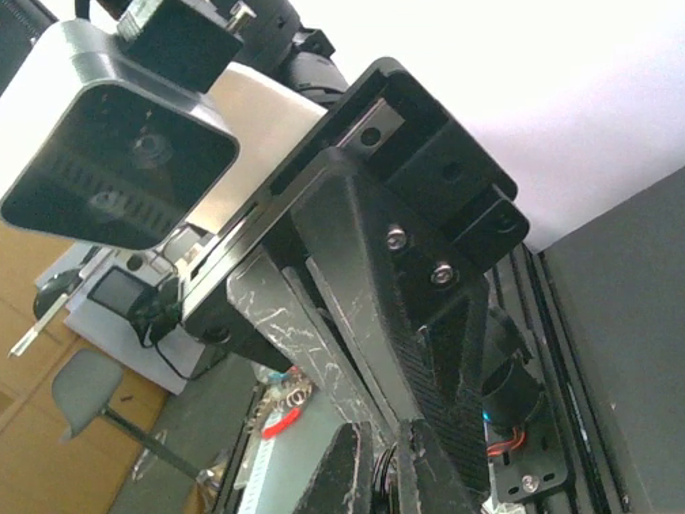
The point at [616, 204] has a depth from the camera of 72.7 cm.
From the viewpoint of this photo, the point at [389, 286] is 12.2 cm away.
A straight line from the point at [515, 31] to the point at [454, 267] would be 57.4 cm long.
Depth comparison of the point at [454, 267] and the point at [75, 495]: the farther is the point at [75, 495].
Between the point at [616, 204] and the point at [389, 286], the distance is 71.6 cm.
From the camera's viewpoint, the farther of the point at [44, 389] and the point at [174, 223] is the point at [44, 389].
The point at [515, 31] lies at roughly 62.6 cm from the camera.
